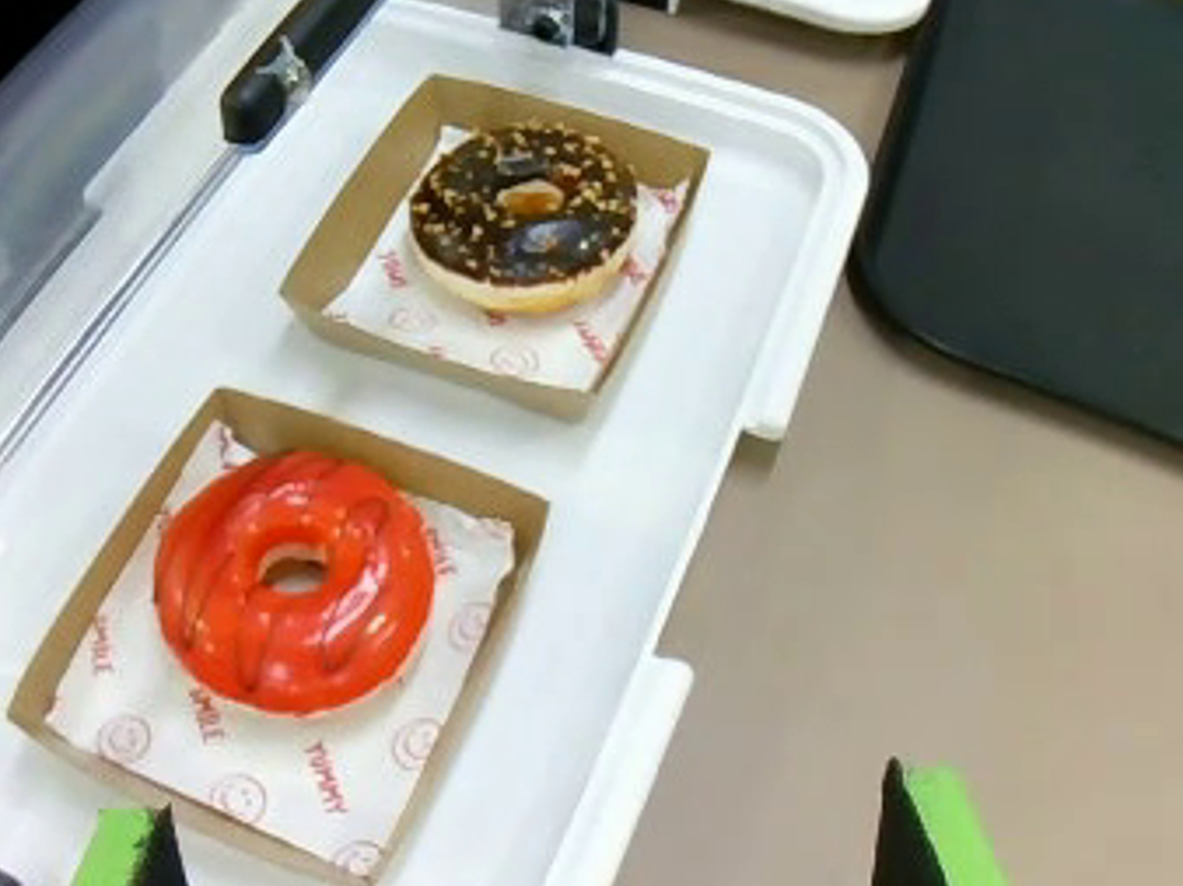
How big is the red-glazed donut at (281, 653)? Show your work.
Actual size ~ 9.1 cm
Edge pixels: (155, 583), (432, 583)
Size in the image = 432 - 155 = 277 px
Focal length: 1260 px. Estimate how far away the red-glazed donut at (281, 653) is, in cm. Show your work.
Distance = focal length * actual size / size in the image = 1260 * 9.1 / 277 = 41.4 cm
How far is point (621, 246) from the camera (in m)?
0.498
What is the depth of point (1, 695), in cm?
41.7
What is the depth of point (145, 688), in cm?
41.3
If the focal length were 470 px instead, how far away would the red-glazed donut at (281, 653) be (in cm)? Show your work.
Distance = focal length * actual size / size in the image = 470 * 9.1 / 277 = 15.4 cm
